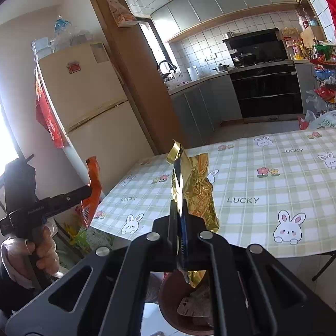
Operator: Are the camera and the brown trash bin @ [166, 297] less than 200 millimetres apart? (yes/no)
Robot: No.
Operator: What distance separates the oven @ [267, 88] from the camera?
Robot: The camera is 1559 millimetres from the oven @ [267, 88].
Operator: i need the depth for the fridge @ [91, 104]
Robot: Close to 799 millimetres.
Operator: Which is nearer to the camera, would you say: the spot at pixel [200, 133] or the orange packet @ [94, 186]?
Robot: The orange packet @ [94, 186] is nearer.
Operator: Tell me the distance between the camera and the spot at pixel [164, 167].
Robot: 793 millimetres, roughly.
